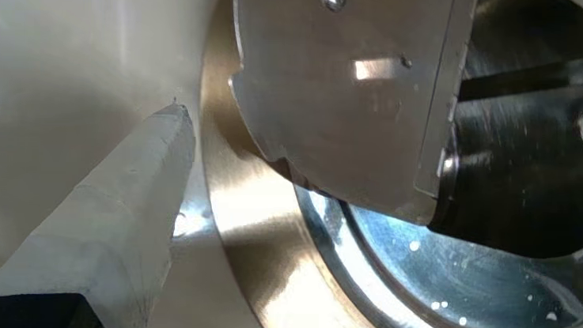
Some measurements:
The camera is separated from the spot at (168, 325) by 188 mm.
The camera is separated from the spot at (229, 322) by 195 mm.
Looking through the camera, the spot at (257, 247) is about 196 mm away.
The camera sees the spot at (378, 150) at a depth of 194 mm.
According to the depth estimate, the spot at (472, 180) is 223 mm from the camera.
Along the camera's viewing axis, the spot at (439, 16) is 213 mm out.
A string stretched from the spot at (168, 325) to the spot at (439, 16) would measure 162 mm.
